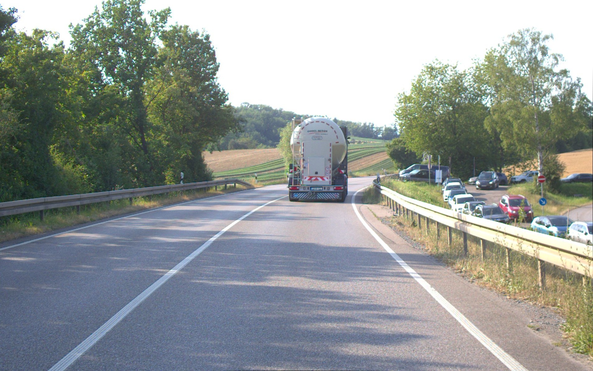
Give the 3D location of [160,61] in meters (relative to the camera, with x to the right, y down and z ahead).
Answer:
(-7.52, -6.71, 59.44)

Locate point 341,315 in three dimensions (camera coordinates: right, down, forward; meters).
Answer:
(0.51, 1.45, 11.53)

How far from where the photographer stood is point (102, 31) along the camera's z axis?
56.8 meters

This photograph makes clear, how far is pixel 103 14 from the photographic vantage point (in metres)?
56.3

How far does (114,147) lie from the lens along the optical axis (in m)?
48.9

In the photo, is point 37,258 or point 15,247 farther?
point 15,247

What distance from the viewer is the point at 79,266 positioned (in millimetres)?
17268

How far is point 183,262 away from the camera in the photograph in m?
18.1

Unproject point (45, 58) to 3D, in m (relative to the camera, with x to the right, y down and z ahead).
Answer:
(-8.79, -4.32, 37.27)

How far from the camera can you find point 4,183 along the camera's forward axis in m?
33.8

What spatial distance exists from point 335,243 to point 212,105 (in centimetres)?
4646

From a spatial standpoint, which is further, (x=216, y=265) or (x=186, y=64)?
(x=186, y=64)

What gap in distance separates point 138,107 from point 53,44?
55.3 ft

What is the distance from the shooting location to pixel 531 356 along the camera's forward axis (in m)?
9.15

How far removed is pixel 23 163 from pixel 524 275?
83.3 feet

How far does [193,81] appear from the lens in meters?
65.4

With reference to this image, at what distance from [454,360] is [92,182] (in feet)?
124

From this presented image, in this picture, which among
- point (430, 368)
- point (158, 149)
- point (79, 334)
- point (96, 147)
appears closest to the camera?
point (430, 368)

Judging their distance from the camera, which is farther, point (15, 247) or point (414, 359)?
point (15, 247)

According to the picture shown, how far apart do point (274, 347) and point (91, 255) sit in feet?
34.2

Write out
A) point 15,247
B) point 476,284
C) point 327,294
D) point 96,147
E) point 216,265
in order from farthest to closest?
point 96,147 > point 15,247 > point 216,265 > point 476,284 > point 327,294

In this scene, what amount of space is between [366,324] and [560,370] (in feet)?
9.04

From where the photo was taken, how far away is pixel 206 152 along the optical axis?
69.5 m
